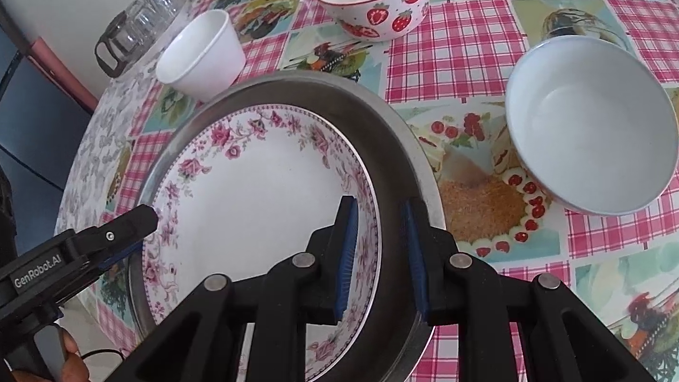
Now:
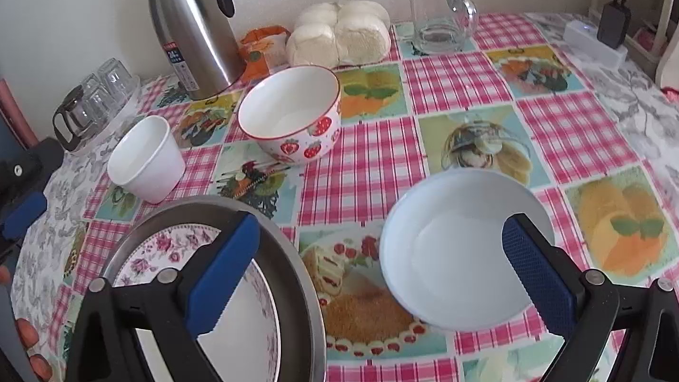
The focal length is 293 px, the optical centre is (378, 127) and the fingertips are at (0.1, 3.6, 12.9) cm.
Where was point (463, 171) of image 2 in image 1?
[582, 39]
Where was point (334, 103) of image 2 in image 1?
out of view
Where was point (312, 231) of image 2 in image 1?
[404, 108]
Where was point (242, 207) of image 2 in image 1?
[327, 77]
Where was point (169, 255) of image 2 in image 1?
[226, 150]
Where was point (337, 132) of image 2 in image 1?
[426, 7]
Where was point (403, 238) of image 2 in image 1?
[527, 98]
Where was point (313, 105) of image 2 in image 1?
out of view
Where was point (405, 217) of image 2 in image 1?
[528, 77]
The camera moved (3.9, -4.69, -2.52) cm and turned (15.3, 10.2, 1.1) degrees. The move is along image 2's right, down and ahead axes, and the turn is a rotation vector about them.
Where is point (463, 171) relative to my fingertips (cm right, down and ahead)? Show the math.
In image 1: (582, 39)
Lens distortion: too large to triangulate
Depth by eye ≈ 20.4 cm
Right of the camera ≈ 6.2 cm
Down from the camera ≈ 3.2 cm
From the fingertips = (right, down, depth) − fingertips = (6.2, 3.2, 20.4) − (0.1, 3.6, 12.9) = (6.1, -0.4, 7.5) cm
Is that point where the fingertips would close? no
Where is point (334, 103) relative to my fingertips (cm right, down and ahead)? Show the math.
In image 1: out of view, so can't triangulate
Depth by eye ≈ 27.0 cm
Right of the camera = (x − centre x) × depth ÷ focal length = (334 − 378) × 27.0 ÷ 293 = -4.1 cm
Down from the camera = (y − centre y) × depth ÷ focal length = (103 − 127) × 27.0 ÷ 293 = -2.2 cm
From the fingertips = (right, down, depth) − fingertips = (-4.1, -2.2, 27.0) − (0.1, 3.6, 12.9) = (-4.2, -5.8, 14.1) cm
Is that point where the fingertips would close? no
